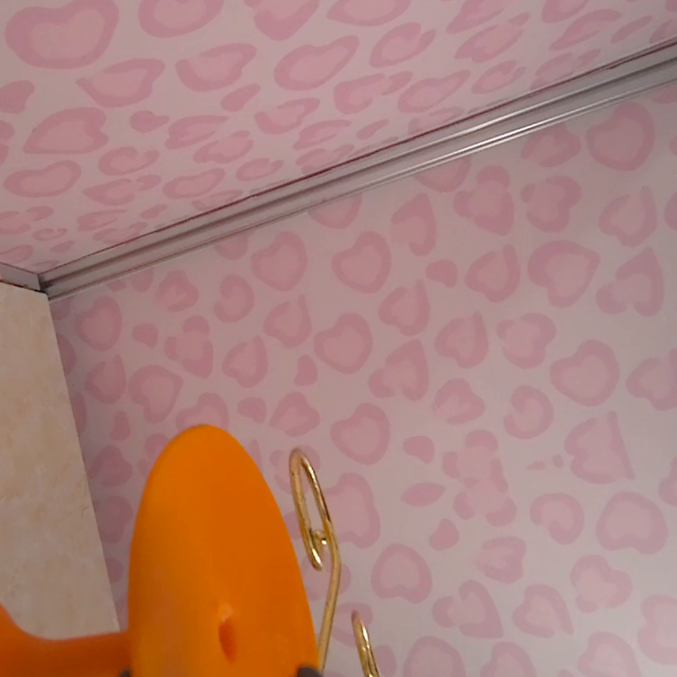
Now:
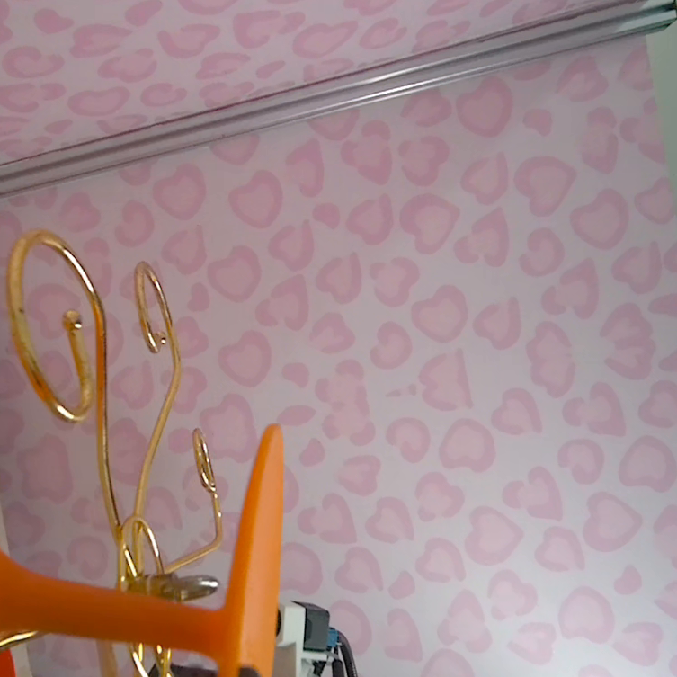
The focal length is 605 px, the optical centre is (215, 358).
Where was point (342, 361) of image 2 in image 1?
[471, 432]
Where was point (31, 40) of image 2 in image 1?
[127, 140]
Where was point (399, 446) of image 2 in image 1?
[547, 525]
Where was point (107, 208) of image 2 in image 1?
[205, 284]
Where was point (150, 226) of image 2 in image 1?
[250, 299]
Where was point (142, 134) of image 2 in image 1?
[237, 207]
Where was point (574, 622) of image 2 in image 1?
out of view
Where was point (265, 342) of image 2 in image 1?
[382, 415]
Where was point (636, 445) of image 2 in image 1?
out of view
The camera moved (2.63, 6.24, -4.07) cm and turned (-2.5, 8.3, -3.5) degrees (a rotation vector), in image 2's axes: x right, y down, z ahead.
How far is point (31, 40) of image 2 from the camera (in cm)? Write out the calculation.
In image 1: (127, 140)
Lens distortion: small, but non-square pixels can throw off triangulation
Depth ≈ 56.3 cm
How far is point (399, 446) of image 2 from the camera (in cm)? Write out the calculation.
In image 1: (547, 525)
Lens distortion: small, but non-square pixels can throw off triangulation
Depth ≈ 81.4 cm
